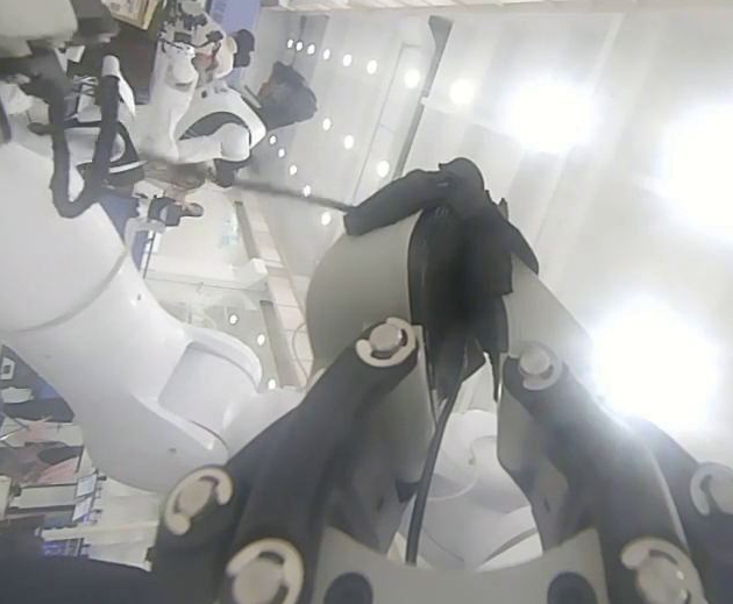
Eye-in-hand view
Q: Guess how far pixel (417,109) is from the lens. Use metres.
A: 6.42 metres
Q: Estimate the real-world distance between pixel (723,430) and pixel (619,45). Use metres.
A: 4.11 metres
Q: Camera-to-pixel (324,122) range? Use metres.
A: 7.24 metres
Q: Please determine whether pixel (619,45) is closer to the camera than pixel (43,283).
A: No
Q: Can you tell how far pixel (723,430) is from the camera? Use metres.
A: 4.66 metres
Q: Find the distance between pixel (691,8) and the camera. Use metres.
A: 4.21 metres
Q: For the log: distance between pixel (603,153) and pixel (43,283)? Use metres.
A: 5.79 metres
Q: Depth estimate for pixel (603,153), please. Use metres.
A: 5.13 metres
